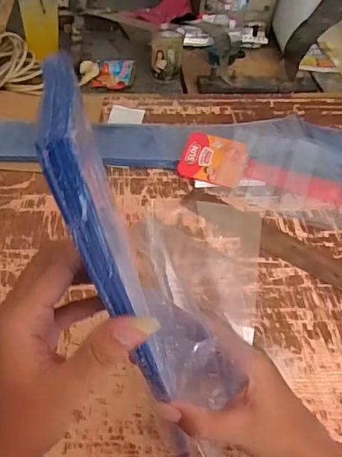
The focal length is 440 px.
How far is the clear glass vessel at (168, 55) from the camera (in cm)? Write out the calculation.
Opposite edges: (168, 29), (164, 81)
Actual size ~ 10.6 cm
Size in pixels = sqrt((168 - 164)**2 + (81 - 29)**2) = 52 px
Distance from the camera = focal length * actual size / size in pixels = 440 * 10.6 / 52 = 89.7 cm
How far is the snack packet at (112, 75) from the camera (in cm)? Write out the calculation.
Opposite edges: (91, 80), (132, 80)
Actual size ~ 8.6 cm
Size in pixels = 132 - 91 = 41 px
Distance from the camera = focal length * actual size / size in pixels = 440 * 8.6 / 41 = 92.3 cm
